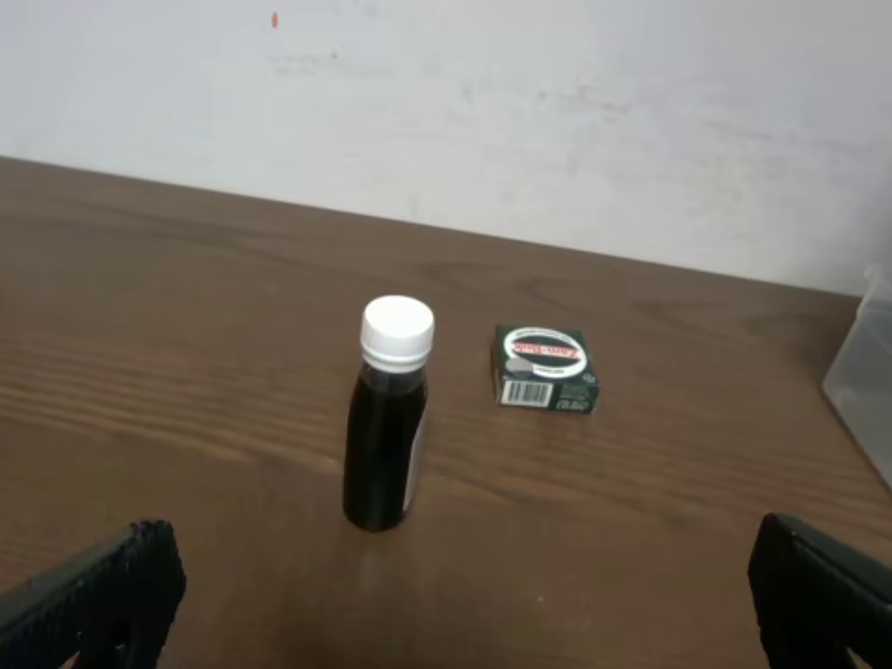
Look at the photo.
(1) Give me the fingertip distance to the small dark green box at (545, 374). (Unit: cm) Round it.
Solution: 29cm
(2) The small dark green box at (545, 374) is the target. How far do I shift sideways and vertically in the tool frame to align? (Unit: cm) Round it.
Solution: Right by 6cm, then down by 12cm
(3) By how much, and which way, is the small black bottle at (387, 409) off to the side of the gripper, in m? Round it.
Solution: Left by 0.03m
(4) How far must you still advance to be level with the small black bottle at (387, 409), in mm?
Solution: 147mm
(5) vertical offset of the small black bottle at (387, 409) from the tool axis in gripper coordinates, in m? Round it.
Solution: Down by 0.07m
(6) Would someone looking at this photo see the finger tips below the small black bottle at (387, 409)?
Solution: Yes
